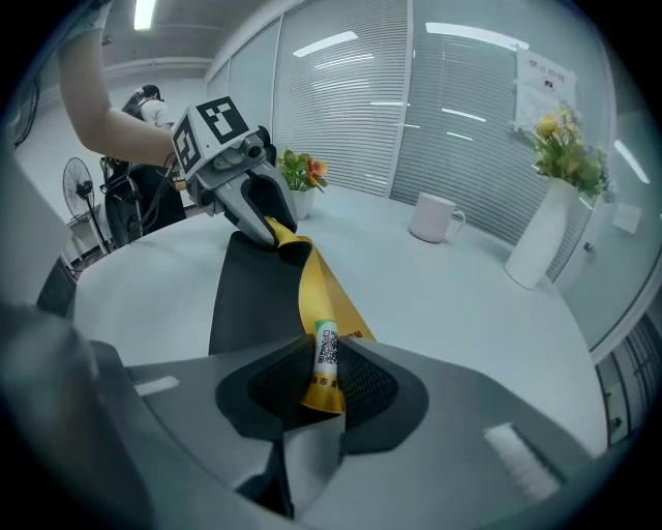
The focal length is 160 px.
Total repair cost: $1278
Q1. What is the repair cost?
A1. $1278

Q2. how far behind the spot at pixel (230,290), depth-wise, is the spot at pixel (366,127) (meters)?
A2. 0.536

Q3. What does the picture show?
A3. A gripper with a black-and-white marker holds a yellow strip over a white table, while a nearer gripper holds its other end.

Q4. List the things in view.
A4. Two grippers, a yellow strip, a dark flat item, a mug, a vase of flowers, a small potted plant, a fan and a person.

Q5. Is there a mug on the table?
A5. Yes, there is.

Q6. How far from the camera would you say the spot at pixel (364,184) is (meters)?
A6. 0.862

